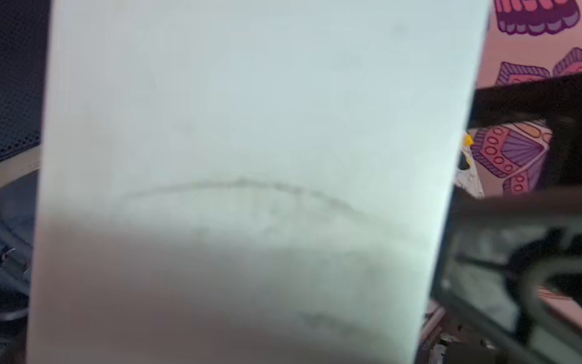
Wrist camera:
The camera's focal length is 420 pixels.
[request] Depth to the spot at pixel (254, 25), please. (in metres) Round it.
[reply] 0.06 metres
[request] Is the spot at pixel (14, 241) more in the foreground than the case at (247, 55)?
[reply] no
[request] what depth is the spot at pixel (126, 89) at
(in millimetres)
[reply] 57 millimetres
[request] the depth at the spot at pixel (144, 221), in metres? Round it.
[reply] 0.06 metres
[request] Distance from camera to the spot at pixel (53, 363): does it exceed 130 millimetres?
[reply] no
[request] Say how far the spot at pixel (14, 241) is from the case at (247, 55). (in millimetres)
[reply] 155 millimetres
